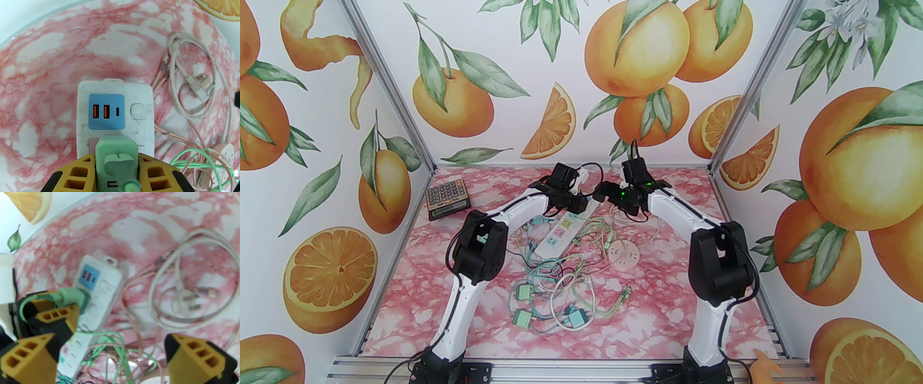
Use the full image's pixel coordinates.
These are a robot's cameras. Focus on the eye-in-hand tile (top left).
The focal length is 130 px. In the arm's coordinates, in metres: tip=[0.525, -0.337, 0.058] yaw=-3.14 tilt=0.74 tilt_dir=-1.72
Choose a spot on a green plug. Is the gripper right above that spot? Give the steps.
Green plug: at (116, 148)
Spot straight below the gripper: (109, 154)
Error right in the picture ≈ 0.001 m
Error up in the picture ≈ 0.009 m
Picture right, in the arm's axes = (cos(yaw), sin(yaw)) = (cos(-3.14), sin(-3.14)) = (-1.000, -0.002)
Picture up, in the arm's axes = (-sin(yaw), cos(yaw)) = (0.002, -1.000)
Move = error right × picture right + error up × picture up = 0.001 × (-1.000, -0.002) + 0.009 × (0.002, -1.000) = (-0.001, -0.009) m
New position = tip + move = (0.525, -0.337) + (-0.001, -0.009) = (0.524, -0.346) m
Distance to move = √((-0.001)² + (-0.009)²) = 0.009 m
Lined up (within 0.02 m)? 0.009 < 0.02, so yes
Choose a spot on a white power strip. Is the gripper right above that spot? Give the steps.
White power strip: at (139, 93)
Spot straight below the gripper: (109, 154)
Error right in the picture ≈ 0.033 m
Error up in the picture ≈ 0.056 m
Picture right, in the arm's axes = (cos(yaw), sin(yaw)) = (cos(-3.14), sin(-3.14)) = (-1.000, -0.002)
Picture up, in the arm's axes = (-sin(yaw), cos(yaw)) = (0.002, -1.000)
Move = error right × picture right + error up × picture up = 0.033 × (-1.000, -0.002) + 0.056 × (0.002, -1.000) = (-0.033, -0.056) m
New position = tip + move = (0.525, -0.337) + (-0.033, -0.056) = (0.492, -0.393) m
Distance to move = √((-0.033)² + (-0.056)²) = 0.065 m
Lined up (within 0.02 m)? 0.065 ≥ 0.02, so no
